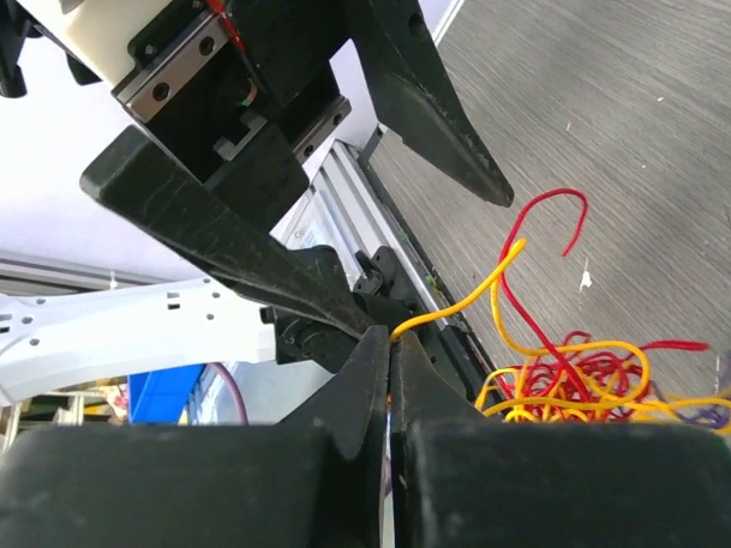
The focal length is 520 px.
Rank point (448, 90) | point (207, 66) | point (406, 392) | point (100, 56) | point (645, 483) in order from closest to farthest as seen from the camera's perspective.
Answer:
point (645, 483), point (406, 392), point (100, 56), point (207, 66), point (448, 90)

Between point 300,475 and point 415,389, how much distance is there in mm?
63

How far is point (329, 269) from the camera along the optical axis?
42.2 centimetres

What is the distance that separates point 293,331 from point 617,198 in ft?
0.803

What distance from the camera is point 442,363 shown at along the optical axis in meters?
0.435

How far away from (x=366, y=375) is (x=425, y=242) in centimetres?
40.3

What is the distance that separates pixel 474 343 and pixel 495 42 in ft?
0.909

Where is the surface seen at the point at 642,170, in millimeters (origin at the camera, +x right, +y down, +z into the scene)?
(182, -68, 328)

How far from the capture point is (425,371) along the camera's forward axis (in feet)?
0.347

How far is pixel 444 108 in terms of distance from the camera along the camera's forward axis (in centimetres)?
19.3

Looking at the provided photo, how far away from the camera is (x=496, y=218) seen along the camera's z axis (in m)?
0.428

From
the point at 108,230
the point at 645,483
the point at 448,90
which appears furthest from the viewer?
the point at 108,230

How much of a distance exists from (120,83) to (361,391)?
0.391 ft

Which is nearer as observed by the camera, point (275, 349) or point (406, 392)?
point (406, 392)

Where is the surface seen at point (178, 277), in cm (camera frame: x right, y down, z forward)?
(-26.1, 0.5, 74.4)

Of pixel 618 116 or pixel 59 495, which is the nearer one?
pixel 59 495

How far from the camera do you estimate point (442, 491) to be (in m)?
0.033

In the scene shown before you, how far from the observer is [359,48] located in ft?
0.640

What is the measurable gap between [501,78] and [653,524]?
479 mm

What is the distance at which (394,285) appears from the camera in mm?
511

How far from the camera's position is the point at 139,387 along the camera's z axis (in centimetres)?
90.1

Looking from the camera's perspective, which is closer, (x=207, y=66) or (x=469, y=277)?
(x=207, y=66)

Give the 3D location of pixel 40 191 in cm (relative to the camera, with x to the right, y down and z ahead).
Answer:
(-36.4, -9.3, 60.3)
